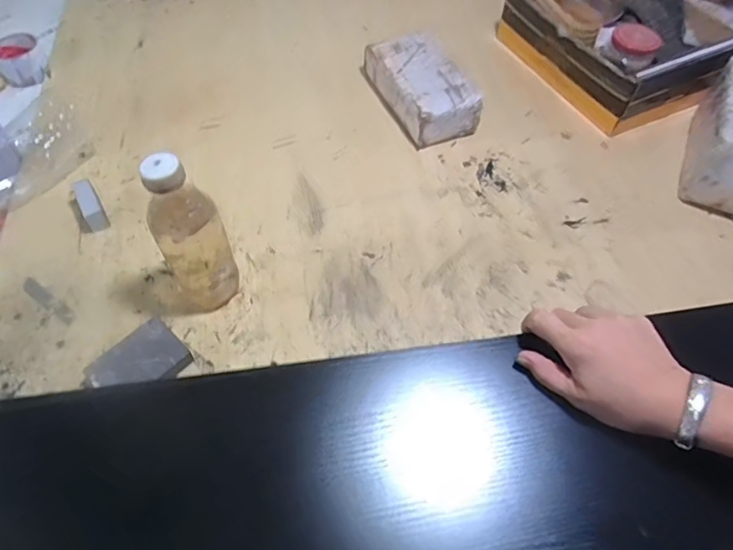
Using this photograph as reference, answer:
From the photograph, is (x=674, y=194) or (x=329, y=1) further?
(x=329, y=1)

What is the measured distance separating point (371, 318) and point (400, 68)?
44.0cm

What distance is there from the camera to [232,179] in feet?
2.504

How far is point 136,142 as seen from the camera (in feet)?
2.626

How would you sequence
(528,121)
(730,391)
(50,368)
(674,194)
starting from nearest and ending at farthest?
(730,391), (50,368), (674,194), (528,121)

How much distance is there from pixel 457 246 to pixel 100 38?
0.817 metres

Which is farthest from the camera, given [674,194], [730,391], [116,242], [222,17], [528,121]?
[222,17]

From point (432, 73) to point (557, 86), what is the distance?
0.239 metres

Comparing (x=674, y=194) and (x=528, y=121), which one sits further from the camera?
(x=528, y=121)

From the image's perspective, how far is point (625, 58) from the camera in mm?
823

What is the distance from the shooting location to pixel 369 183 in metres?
0.764

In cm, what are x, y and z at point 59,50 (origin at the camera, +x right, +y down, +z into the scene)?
(-58.8, -42.8, 93.7)

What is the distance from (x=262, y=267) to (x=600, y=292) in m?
0.431

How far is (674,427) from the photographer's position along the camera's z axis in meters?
0.382

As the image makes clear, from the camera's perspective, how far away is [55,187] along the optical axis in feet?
2.398

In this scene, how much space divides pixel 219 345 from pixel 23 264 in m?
0.303

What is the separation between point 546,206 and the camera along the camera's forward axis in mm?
752

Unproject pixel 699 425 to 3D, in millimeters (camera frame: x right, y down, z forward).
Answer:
(229, 104, 375)

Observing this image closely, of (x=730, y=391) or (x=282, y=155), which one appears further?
(x=282, y=155)

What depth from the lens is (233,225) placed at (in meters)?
0.710

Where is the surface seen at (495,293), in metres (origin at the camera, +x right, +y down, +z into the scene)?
(0.160, 0.023, 0.659)

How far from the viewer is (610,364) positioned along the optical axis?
40.1cm

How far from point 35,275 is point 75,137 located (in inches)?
10.51
